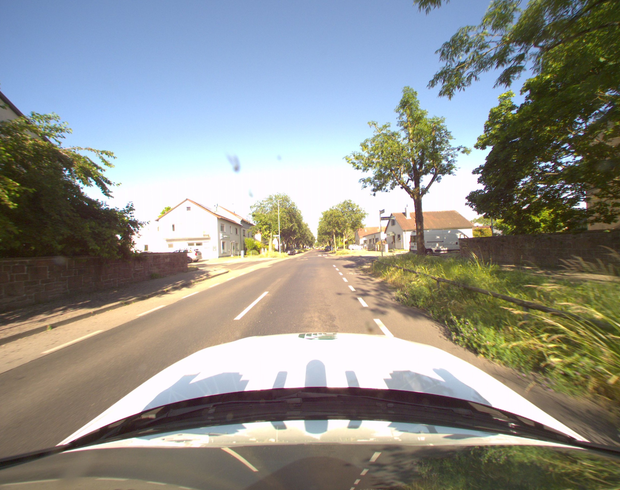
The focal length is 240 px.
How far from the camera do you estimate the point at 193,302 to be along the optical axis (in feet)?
23.3

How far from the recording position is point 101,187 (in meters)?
8.22

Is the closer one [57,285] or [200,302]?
[200,302]

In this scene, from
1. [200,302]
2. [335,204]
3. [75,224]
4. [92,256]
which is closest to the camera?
[200,302]

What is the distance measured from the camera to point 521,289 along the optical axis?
14.2 ft

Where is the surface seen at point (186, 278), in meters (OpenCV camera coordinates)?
(-6.52, 1.74, 12.62)

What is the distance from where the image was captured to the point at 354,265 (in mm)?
15929

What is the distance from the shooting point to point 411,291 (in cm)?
568

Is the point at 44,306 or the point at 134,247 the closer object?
the point at 44,306

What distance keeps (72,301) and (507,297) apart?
1134 centimetres

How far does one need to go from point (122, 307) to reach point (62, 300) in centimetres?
256

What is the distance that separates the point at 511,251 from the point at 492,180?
359 cm

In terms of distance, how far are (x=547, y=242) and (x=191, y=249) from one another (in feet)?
103

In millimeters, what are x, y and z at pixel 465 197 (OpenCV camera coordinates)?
(8241, -2474, 12312)

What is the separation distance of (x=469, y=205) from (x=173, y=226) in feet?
132

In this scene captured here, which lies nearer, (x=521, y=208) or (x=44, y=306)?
(x=44, y=306)

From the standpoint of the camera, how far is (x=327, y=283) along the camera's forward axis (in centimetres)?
915

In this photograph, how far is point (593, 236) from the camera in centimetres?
801

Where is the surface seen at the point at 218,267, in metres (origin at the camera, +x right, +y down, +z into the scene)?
(-7.50, 1.86, 19.60)

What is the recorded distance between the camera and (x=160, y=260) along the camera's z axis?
13130mm

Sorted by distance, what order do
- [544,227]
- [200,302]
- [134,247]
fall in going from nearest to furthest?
[200,302]
[134,247]
[544,227]

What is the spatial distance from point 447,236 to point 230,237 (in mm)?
33222

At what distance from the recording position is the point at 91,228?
25.6 feet
